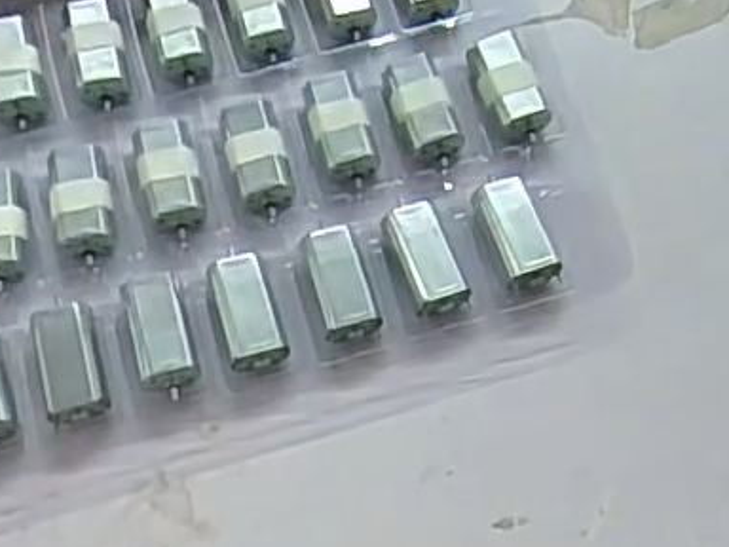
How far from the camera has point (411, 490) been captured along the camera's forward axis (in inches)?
10.43

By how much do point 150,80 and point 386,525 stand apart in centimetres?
13.8

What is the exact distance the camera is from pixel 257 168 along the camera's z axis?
11.16 inches

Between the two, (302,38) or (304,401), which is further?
(302,38)

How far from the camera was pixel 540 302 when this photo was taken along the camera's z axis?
275 millimetres

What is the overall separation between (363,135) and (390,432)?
0.259ft

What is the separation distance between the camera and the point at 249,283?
272 millimetres

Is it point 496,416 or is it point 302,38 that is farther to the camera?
point 302,38

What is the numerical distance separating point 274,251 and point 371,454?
59 millimetres

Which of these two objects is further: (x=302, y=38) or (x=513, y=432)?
(x=302, y=38)

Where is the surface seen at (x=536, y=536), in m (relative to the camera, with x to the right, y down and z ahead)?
(0.042, 0.064, 0.259)

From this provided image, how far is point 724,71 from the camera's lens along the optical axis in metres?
0.30

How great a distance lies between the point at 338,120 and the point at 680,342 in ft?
0.35

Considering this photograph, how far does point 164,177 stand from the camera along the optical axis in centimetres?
28.4

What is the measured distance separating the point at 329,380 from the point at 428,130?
0.236 feet

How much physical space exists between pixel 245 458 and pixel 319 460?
1.9cm

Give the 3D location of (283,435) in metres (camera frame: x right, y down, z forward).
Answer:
(-0.020, 0.041, 0.271)

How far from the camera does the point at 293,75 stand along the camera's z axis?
298 millimetres

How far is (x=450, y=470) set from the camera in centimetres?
26.6

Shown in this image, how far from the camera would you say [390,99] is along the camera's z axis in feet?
0.95

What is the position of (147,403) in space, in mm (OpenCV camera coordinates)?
(-55, 33, 274)
